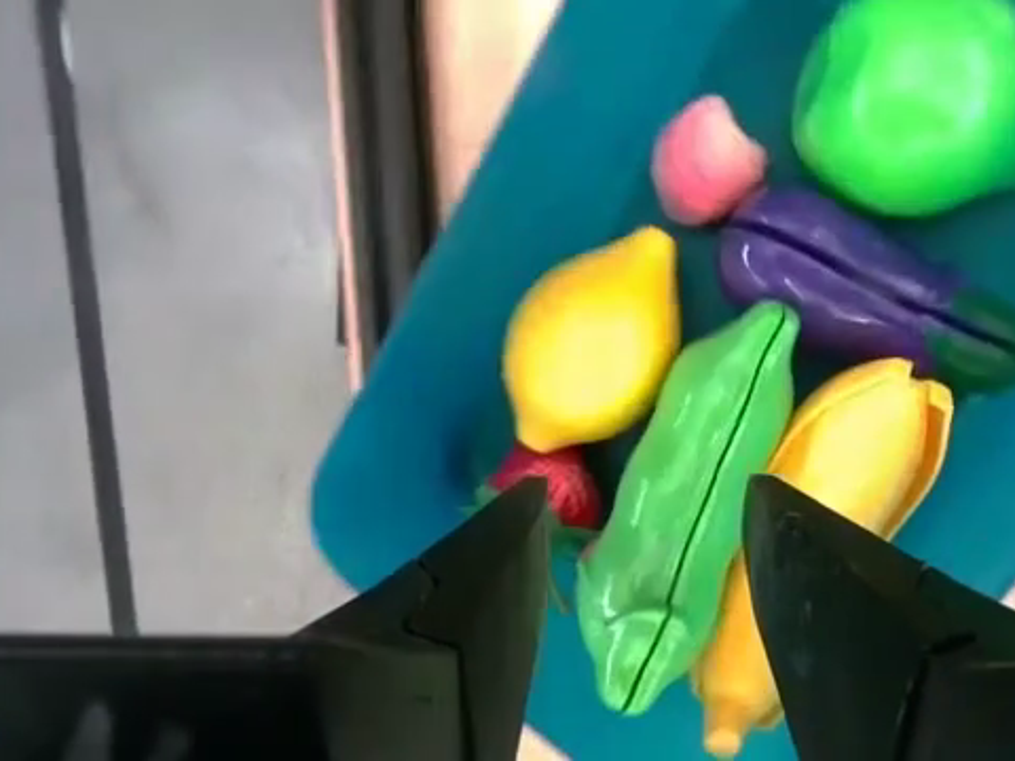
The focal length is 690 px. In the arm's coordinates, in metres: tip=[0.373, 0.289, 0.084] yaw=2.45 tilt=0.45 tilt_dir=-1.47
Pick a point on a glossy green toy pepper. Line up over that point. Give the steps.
Glossy green toy pepper: at (658, 559)
Spot straight below the gripper: (694, 471)
Offset right in the picture: about -0.006 m
Offset up in the picture: about -0.018 m
Picture right, in the arm's axes = (cos(yaw), sin(yaw)) = (cos(2.45), sin(2.45)) = (-0.770, 0.638)
Picture up, in the arm's axes = (-sin(yaw), cos(yaw)) = (-0.638, -0.770)
Move = offset right * picture right + offset up * picture up = -0.006 * (-0.770, 0.638) + (-0.018) * (-0.638, -0.770) = (0.016, 0.010) m
Target = tip + move = (0.373, 0.289) + (0.016, 0.010) = (0.389, 0.299) m
Length of the move = sqrt(0.016^2 + 0.010^2) = 0.019 m
Lined up before the move (within 0.02 m)? 0.019 < 0.02, so yes
